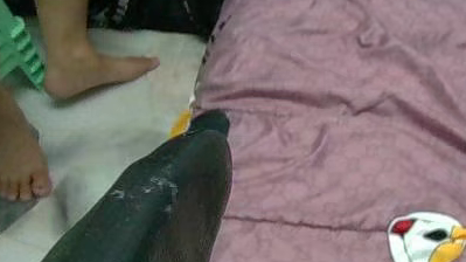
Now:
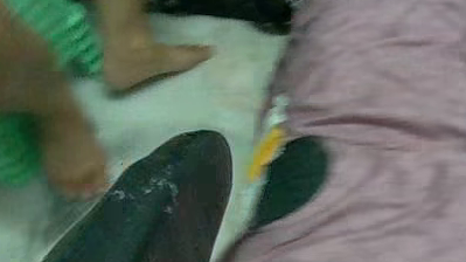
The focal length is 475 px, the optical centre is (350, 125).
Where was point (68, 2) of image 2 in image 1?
[9, 14]
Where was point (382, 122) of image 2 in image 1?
[276, 94]
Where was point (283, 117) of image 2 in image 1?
[194, 98]
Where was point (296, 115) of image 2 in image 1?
[203, 94]
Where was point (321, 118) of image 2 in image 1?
[223, 94]
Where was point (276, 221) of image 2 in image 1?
hidden
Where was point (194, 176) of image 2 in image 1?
on the gripper
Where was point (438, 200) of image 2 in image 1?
[318, 154]
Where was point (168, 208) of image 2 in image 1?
on the gripper
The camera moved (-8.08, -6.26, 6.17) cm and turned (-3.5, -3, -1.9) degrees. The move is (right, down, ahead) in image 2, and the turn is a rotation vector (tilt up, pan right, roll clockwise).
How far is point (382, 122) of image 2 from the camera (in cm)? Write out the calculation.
In image 1: (276, 94)
Lens distortion: small
Without the rotation = (276, 94) rotated by (3.5, 3, 1.9) degrees = (302, 63)
Shift in x = 302 - 382 = -80 px
Pixels from centre = 302 - 350 = -48 px
Depth = (focal length × move right - pixels from centre × move ahead) / shift = (475 × (-8.08) - (-48) × 6.17) / (-80) = (-3838 - (-296.16)) / (-80) = -3541.84 / (-80) = 44.3 cm
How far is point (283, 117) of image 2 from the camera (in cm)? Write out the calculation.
In image 1: (194, 98)
Lens distortion: small
Without the rotation = (194, 98) rotated by (3.5, 3, 1.9) degrees = (222, 65)
Shift in x = 222 - 283 = -61 px
Pixels from centre = 222 - 350 = -128 px
Depth = (focal length × move right - pixels from centre × move ahead) / shift = (475 × (-8.08) - (-128) × 6.17) / (-61) = (-3838 - (-789.76)) / (-61) = -3048.24 / (-61) = 50.0 cm
